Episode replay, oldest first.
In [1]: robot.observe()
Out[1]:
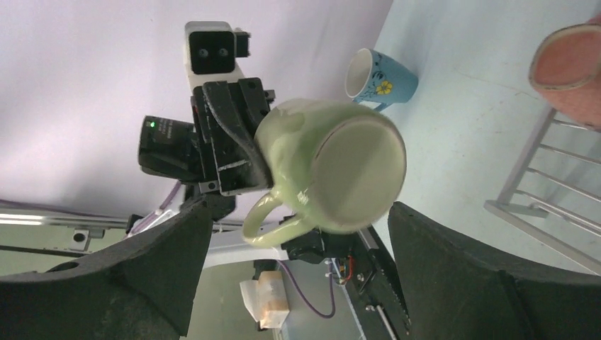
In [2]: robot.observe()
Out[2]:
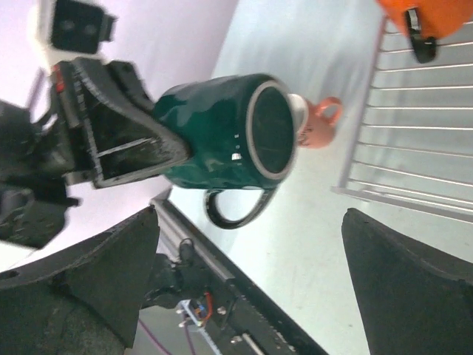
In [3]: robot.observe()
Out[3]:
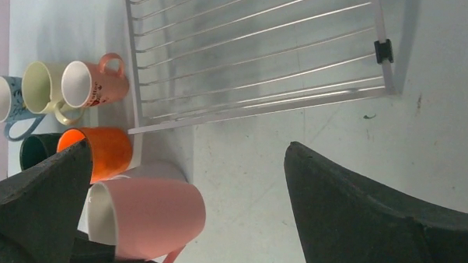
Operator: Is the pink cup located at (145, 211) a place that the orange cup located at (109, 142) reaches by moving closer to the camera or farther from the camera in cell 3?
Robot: closer
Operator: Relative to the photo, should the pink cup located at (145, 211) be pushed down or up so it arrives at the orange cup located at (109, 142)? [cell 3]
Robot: up
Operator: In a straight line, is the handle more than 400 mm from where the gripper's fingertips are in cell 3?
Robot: no
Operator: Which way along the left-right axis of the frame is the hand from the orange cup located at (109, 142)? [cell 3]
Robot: right
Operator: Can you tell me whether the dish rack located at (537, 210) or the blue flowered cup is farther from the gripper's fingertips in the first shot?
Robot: the blue flowered cup
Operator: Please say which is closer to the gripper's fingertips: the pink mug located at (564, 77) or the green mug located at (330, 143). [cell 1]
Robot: the green mug
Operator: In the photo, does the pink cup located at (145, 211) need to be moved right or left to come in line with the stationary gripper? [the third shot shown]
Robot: right
